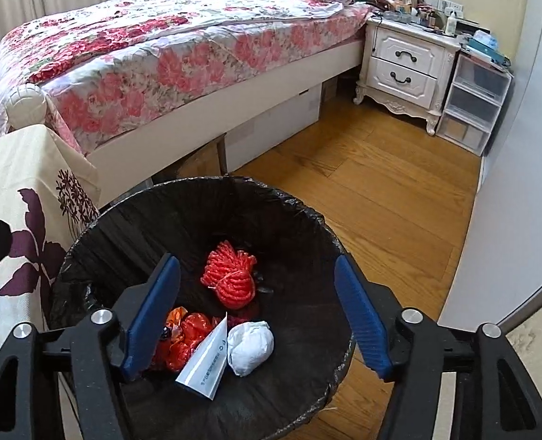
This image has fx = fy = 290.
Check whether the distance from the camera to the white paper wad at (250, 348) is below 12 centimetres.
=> No
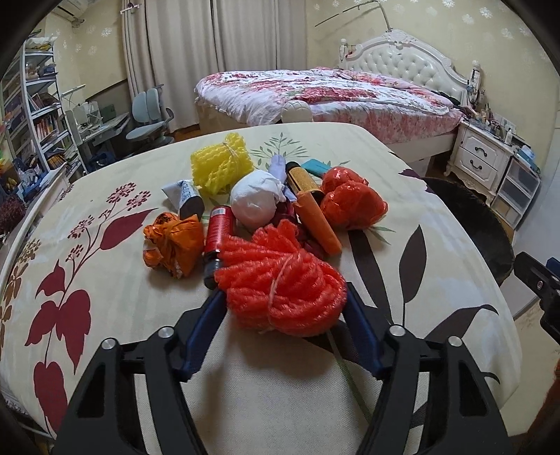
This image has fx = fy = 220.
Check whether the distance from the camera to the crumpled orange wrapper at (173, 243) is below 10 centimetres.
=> No
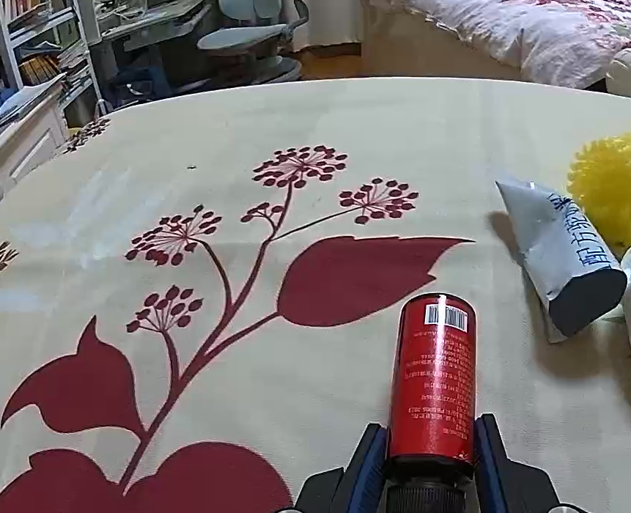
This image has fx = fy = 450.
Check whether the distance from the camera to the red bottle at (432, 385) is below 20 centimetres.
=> Yes
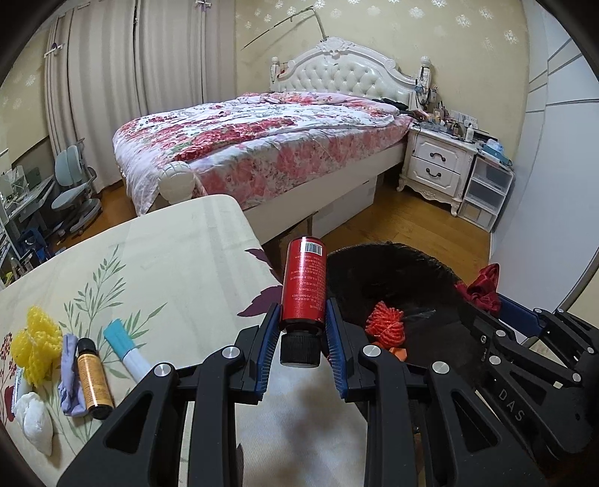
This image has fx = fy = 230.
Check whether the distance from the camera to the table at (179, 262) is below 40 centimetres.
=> Yes
